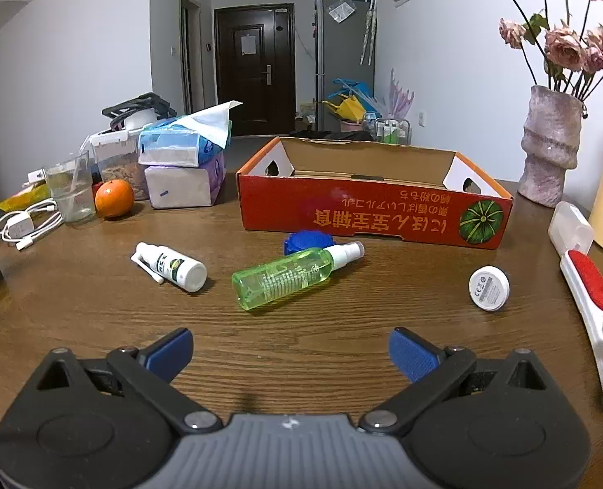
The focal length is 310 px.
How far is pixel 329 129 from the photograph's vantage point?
292.3cm

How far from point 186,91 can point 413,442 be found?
3.930 metres

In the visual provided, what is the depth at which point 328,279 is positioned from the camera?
29.2cm

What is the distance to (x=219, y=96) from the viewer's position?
13.902ft

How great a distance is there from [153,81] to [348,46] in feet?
6.025

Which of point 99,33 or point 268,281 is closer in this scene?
point 268,281

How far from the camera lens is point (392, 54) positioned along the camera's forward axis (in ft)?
6.875

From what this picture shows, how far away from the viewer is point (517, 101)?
833 millimetres

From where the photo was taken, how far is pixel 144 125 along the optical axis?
0.422 meters

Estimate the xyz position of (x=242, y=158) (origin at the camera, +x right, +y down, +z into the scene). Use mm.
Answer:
(-683, -1008, 3470)

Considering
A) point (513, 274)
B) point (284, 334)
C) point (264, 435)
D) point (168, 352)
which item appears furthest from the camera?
point (513, 274)

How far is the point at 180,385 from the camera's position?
0.186 meters

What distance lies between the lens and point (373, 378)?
195mm

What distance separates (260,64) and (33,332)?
4.752 metres

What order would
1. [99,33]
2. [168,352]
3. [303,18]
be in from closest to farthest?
[168,352] → [99,33] → [303,18]

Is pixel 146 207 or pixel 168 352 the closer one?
pixel 168 352

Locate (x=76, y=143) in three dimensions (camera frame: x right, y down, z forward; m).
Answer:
(-2.196, -1.023, 2.310)

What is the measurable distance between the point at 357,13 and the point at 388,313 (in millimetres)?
3126

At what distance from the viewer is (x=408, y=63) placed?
5.953ft

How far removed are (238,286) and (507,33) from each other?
0.674 meters

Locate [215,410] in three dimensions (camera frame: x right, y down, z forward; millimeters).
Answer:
(-54, 106, 172)

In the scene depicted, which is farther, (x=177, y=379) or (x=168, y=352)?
(x=177, y=379)

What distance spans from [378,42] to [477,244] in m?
2.888
